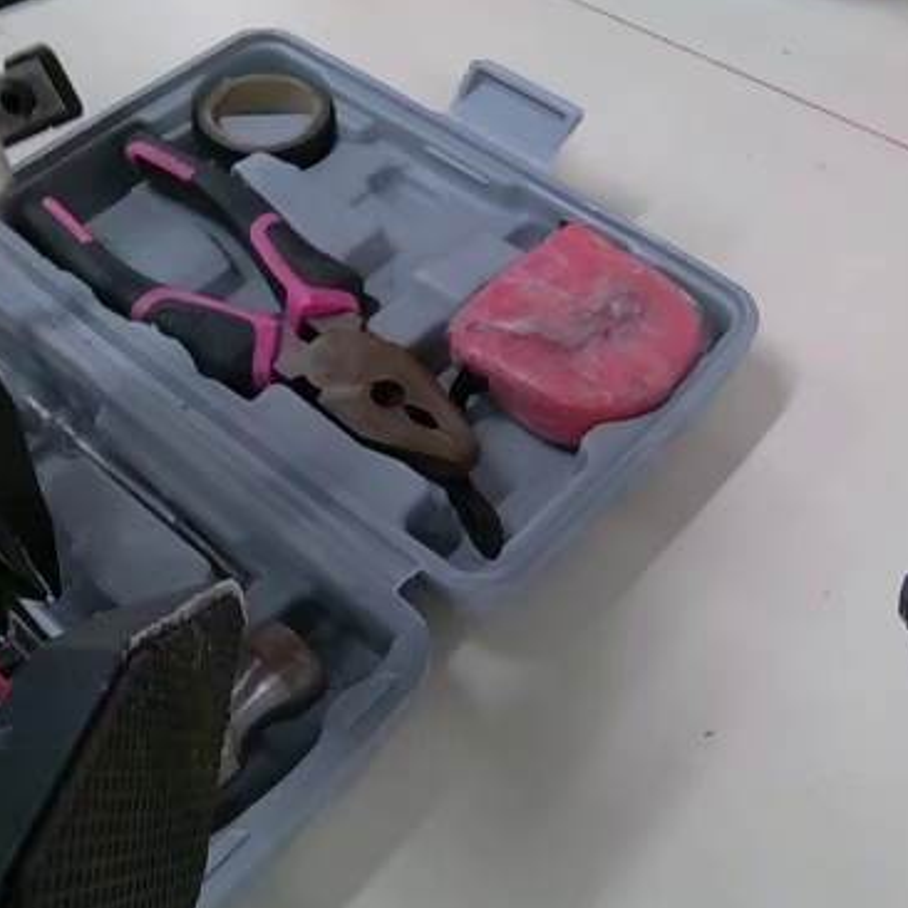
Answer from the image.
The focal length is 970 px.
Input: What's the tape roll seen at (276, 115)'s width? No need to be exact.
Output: 4 centimetres
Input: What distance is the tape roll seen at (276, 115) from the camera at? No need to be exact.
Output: 31 centimetres
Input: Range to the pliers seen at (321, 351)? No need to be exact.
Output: 25 centimetres
